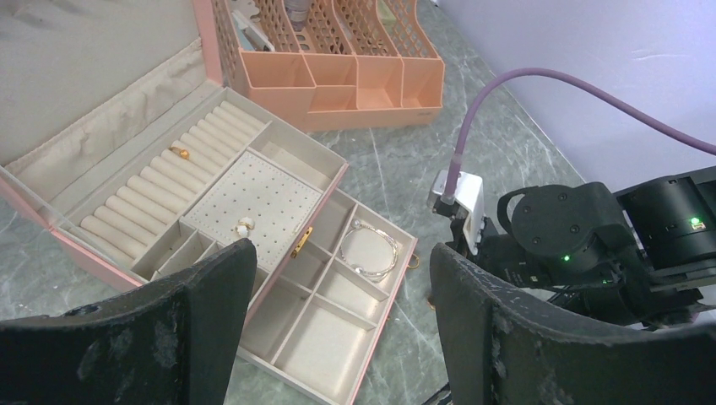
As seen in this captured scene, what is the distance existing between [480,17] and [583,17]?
0.232 metres

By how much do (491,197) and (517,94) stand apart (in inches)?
14.53

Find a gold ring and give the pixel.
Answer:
(179, 151)

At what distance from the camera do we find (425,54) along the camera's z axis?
619mm

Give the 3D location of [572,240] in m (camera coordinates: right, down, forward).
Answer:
(0.150, 0.025, 0.252)

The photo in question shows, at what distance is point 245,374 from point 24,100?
0.286 metres

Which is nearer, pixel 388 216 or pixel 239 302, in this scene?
pixel 239 302

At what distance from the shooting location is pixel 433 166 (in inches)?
23.31

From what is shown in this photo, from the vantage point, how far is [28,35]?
23.5 cm

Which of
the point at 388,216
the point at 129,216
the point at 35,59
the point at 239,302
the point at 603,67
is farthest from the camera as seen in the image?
the point at 603,67

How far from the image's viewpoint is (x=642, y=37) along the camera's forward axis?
24.70 inches

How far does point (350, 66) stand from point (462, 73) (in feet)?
1.115

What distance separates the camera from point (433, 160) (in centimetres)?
59.8

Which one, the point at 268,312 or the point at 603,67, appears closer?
the point at 268,312

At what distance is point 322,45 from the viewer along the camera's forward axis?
25.32 inches

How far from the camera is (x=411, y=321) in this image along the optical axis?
44.3 cm

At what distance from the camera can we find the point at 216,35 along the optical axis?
375mm

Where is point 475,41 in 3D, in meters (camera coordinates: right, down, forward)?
(0.290, -0.399, 0.885)
